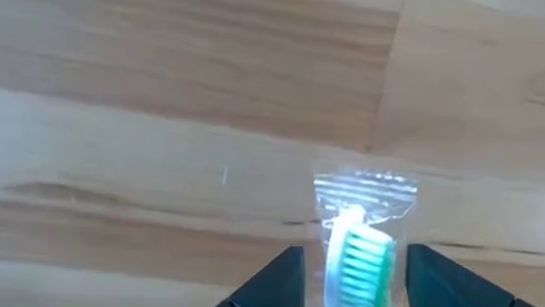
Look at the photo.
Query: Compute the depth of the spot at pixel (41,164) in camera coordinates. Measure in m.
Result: 0.113 m
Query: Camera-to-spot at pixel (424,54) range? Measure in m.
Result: 0.114 m
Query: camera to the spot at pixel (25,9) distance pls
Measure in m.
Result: 0.106 m
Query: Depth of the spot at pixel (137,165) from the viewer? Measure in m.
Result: 0.115 m
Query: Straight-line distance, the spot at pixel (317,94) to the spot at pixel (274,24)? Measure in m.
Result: 0.020 m
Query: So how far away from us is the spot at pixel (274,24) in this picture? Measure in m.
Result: 0.110 m
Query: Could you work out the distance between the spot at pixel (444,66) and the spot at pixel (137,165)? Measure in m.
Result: 0.086 m
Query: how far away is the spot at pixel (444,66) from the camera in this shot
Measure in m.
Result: 0.115 m
